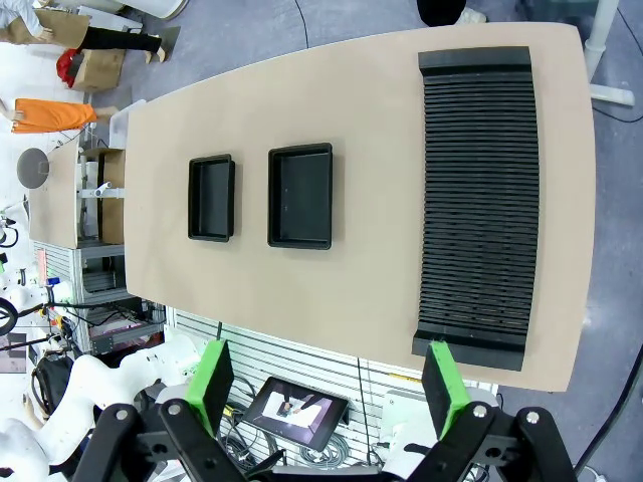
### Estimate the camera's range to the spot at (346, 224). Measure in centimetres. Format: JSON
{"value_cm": 64.0}

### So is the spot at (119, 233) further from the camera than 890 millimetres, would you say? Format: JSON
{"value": true}

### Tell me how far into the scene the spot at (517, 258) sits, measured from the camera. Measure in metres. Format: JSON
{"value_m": 0.475}

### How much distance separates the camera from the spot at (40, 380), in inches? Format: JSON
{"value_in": 61.3}

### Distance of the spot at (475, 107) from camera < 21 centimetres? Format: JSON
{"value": false}

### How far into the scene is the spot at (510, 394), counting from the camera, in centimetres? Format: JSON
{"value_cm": 129.8}

